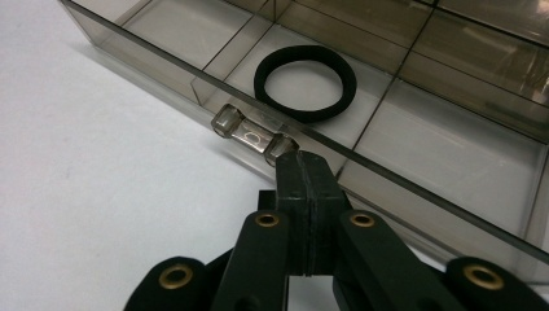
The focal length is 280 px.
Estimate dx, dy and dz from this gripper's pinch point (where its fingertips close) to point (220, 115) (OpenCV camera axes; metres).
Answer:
(-0.030, -0.022, -0.002)

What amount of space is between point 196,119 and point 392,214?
0.305 feet

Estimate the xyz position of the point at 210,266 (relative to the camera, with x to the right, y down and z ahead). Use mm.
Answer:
(-14, 24, 62)

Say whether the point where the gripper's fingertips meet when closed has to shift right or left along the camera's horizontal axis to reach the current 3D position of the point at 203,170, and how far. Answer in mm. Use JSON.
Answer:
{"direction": "left", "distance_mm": 39}

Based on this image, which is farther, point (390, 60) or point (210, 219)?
point (390, 60)

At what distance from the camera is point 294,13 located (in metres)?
0.149

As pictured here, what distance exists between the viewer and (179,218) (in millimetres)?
112

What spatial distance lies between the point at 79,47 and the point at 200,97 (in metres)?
0.085

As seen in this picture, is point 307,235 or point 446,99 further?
point 446,99

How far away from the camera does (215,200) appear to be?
115 millimetres

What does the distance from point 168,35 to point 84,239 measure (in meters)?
0.111

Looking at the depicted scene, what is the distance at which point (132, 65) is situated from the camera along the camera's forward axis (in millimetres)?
144

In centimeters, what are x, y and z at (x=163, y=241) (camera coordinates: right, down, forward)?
(-4.2, 3.3, 10.8)

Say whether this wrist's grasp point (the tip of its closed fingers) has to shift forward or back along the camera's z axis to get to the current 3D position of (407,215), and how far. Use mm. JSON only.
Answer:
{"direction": "back", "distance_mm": 22}

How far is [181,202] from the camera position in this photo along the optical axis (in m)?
0.114

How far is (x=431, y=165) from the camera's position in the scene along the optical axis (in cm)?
12.2

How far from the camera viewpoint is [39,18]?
163 mm

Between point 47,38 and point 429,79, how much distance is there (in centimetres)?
20.5

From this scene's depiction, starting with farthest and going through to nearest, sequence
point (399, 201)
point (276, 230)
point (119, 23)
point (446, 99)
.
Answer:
point (119, 23)
point (446, 99)
point (399, 201)
point (276, 230)

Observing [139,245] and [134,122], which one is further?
[134,122]

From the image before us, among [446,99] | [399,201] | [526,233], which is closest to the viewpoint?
[399,201]

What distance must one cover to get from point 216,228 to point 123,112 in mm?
74

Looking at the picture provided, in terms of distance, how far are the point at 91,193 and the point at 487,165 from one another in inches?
6.67

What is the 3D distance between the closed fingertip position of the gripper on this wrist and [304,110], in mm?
30

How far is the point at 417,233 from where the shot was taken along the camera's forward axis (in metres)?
0.093

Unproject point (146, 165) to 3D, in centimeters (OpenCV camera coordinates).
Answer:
(-5.5, 0.4, 12.2)

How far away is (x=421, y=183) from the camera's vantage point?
0.119 m
